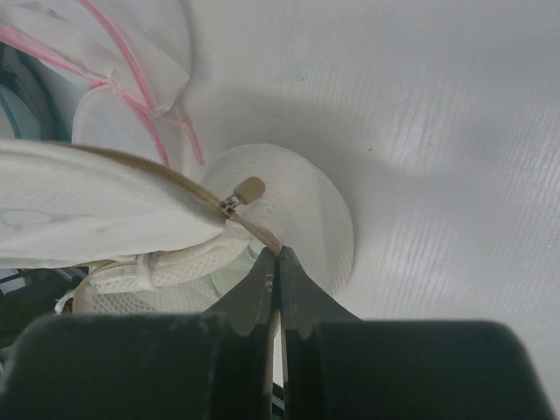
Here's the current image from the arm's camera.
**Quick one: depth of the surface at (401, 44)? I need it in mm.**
225 millimeters

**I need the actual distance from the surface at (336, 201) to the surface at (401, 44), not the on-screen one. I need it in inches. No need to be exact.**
5 inches

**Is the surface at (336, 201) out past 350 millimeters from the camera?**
no

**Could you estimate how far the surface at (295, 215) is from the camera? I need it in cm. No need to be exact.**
21 centimeters

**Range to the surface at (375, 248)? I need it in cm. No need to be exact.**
27 centimeters

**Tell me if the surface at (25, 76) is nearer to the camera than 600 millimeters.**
yes

